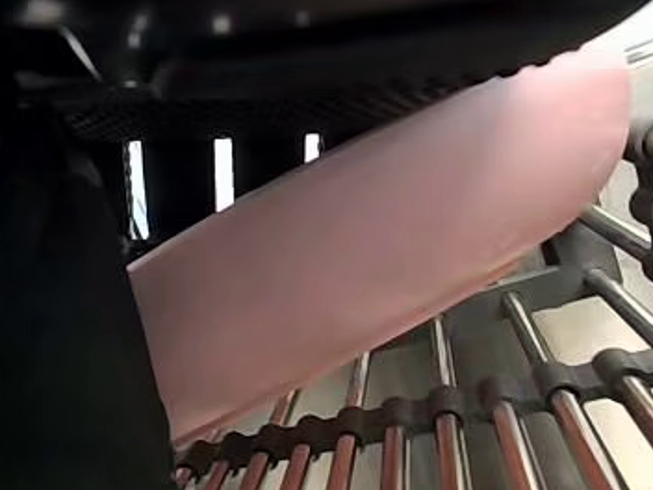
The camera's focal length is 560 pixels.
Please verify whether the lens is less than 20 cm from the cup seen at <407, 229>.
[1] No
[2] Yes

2

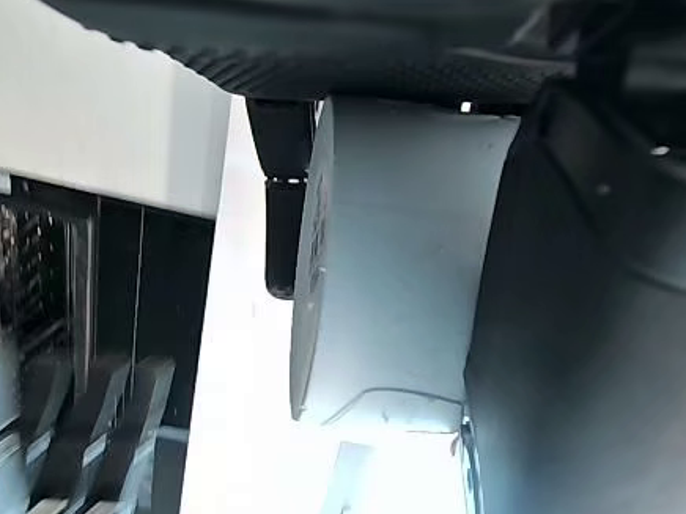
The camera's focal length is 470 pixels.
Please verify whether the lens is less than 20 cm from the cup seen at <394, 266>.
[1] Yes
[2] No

1

